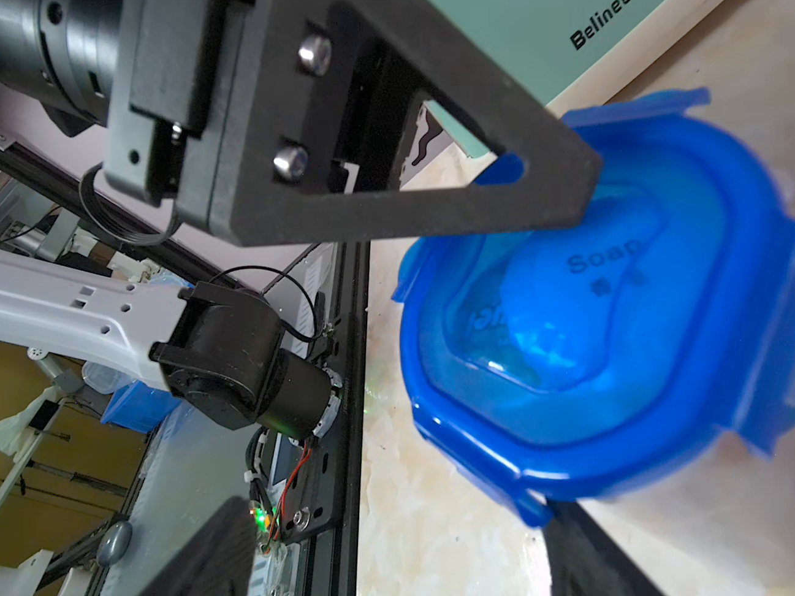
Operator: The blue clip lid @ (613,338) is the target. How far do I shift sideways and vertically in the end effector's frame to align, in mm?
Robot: Right: 45 millimeters; up: 39 millimeters
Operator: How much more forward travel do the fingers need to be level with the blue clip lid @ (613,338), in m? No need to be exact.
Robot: 0.01 meters
